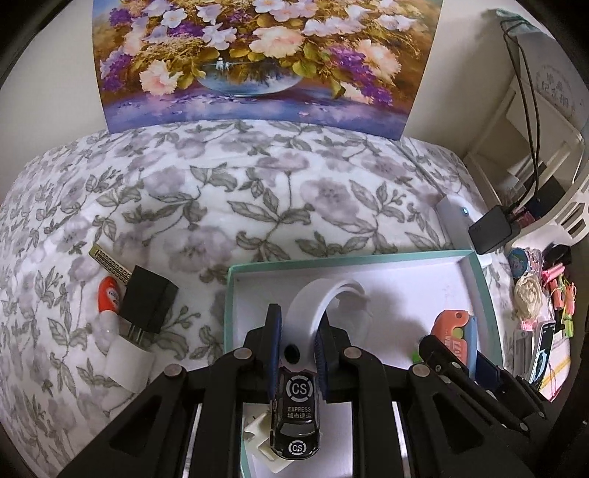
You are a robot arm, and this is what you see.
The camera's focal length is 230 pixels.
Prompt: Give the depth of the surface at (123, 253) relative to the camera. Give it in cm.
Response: around 20.5 centimeters

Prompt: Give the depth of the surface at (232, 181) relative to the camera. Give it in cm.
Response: around 26.1 centimeters

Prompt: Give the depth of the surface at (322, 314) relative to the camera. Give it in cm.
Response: around 10.2 centimeters

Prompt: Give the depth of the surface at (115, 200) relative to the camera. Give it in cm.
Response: around 22.8 centimeters

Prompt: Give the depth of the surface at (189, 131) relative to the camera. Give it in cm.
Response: around 31.1 centimeters

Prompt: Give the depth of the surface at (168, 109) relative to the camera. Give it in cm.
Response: around 30.0 centimeters

